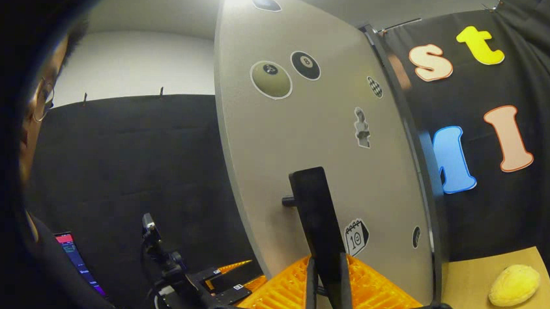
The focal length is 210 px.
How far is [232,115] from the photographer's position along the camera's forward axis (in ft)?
0.492

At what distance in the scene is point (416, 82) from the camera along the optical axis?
2.187ft

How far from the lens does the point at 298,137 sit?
0.178 metres

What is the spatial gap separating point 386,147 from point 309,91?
5.95 inches

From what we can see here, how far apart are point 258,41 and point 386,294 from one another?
24.7 centimetres

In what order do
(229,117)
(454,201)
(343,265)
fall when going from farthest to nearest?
(454,201) → (229,117) → (343,265)

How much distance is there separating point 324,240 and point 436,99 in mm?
824

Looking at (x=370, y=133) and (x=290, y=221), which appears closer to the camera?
(x=290, y=221)

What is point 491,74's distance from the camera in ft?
1.351

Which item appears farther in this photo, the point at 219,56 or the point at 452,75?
the point at 452,75

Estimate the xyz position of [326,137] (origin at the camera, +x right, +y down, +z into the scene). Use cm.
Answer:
(4.9, -1.9, 19.8)

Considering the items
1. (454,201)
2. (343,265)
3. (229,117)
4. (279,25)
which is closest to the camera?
(343,265)

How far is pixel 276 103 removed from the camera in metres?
0.174

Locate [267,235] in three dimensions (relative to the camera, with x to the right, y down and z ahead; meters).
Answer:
(-0.008, 0.063, 0.136)

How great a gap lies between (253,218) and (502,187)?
0.848 m

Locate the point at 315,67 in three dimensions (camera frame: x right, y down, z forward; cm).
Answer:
(4.0, -11.4, 21.9)

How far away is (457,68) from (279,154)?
885 mm

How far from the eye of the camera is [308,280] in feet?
0.323

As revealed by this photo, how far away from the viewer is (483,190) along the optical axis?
1.493 ft

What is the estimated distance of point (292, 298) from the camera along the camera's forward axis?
0.082 meters

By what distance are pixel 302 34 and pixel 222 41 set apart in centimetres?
11.8

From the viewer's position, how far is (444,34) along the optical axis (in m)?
0.551

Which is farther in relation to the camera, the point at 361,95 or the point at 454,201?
the point at 454,201
